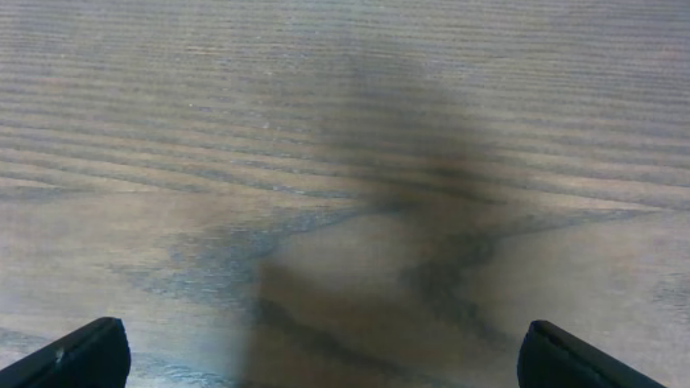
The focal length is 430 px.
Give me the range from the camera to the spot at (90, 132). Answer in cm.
20.0
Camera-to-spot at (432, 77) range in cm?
21.4
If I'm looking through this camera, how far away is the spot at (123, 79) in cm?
21.1
